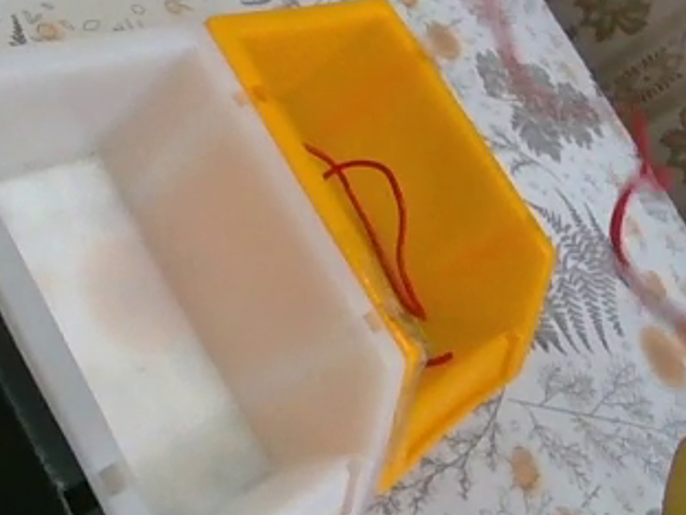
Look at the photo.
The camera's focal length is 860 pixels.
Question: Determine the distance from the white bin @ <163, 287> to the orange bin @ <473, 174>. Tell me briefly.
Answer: About 14.4 centimetres apart.

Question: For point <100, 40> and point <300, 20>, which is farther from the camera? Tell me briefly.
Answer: Point <300, 20>.

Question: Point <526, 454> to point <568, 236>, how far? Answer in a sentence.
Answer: I'd say 16.8 centimetres.

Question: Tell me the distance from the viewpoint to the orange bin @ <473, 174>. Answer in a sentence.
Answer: It's roughly 38.3 centimetres from the lens.

